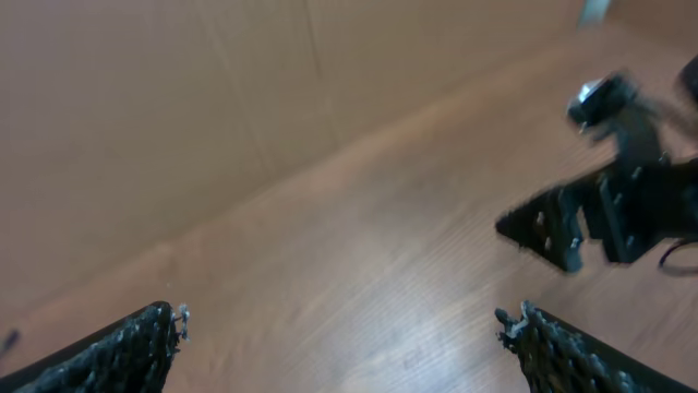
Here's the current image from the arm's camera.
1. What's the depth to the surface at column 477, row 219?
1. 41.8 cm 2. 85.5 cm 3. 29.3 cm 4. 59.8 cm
4
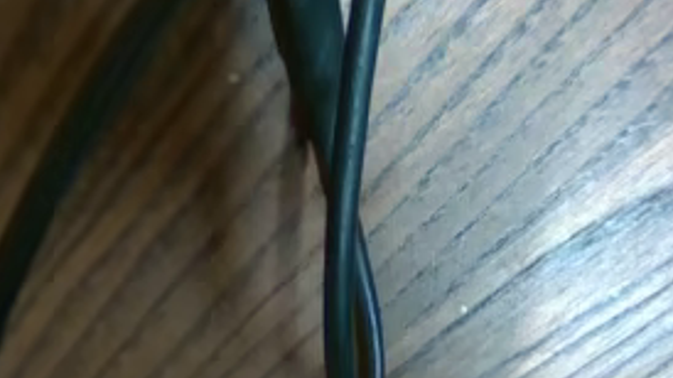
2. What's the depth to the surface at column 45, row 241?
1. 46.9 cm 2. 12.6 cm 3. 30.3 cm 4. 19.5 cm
2
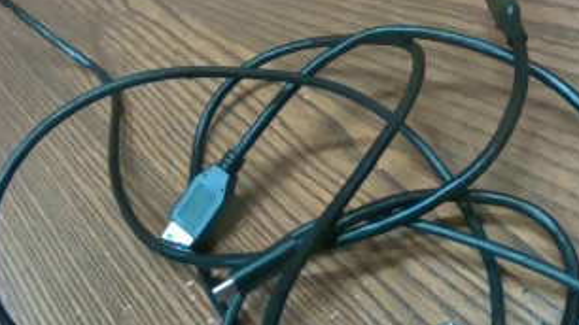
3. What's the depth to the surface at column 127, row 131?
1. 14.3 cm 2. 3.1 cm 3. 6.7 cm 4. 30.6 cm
4
